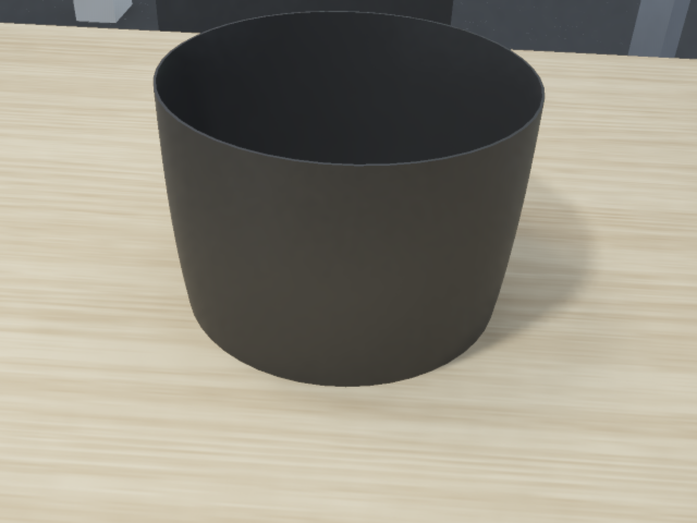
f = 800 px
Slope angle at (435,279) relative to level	88 deg
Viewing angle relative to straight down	55 deg
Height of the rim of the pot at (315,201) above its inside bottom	106mm
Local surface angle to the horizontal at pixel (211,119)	88 deg
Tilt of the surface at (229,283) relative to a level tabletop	86 deg
